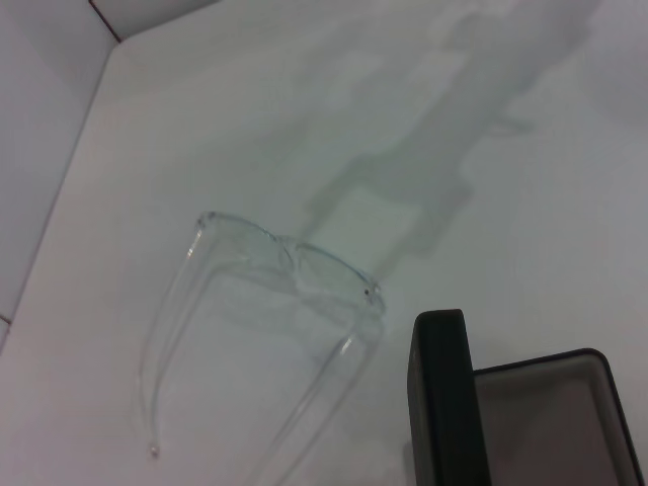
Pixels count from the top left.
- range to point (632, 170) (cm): 34.7
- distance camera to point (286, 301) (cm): 39.0
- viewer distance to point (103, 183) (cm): 55.8
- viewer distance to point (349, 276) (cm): 38.2
